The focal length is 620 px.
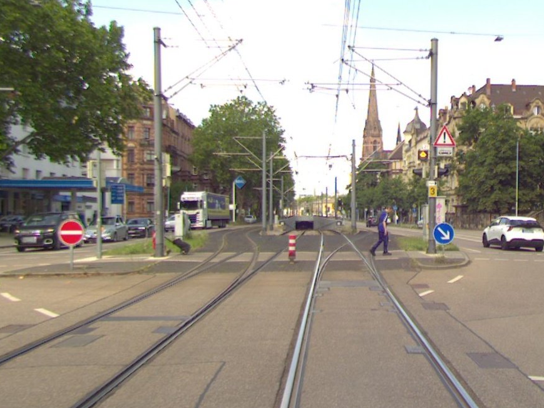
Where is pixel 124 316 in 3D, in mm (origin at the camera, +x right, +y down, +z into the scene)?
(-2035, 1550, 9329)

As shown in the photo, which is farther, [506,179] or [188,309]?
[506,179]

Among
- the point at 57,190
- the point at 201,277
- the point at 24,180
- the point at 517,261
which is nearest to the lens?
the point at 201,277

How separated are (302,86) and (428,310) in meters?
14.7

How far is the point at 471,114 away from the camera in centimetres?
6328

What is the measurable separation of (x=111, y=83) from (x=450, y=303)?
41.2 metres

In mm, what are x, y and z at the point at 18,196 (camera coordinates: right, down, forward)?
(-27727, -779, 75677)

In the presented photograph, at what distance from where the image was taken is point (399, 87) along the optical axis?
22.5 m

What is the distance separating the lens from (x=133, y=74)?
49498 mm

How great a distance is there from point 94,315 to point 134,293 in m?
2.51

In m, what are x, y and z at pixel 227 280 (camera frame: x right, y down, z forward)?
(-0.92, 1.61, 14.04)

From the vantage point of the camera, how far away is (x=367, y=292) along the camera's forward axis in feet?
37.4

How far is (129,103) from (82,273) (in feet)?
112

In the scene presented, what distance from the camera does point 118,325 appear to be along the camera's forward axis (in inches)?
338

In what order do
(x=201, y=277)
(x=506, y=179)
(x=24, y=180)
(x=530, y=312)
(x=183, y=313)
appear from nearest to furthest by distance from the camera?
(x=530, y=312) → (x=183, y=313) → (x=201, y=277) → (x=506, y=179) → (x=24, y=180)

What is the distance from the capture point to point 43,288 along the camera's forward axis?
1346cm

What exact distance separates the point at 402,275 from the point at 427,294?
331 centimetres

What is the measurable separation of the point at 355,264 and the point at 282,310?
834 centimetres

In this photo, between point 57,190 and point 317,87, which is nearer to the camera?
point 317,87

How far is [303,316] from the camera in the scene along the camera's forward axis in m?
9.05

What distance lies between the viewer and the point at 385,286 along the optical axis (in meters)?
12.5

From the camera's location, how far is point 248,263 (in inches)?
731

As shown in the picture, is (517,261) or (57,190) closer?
(517,261)
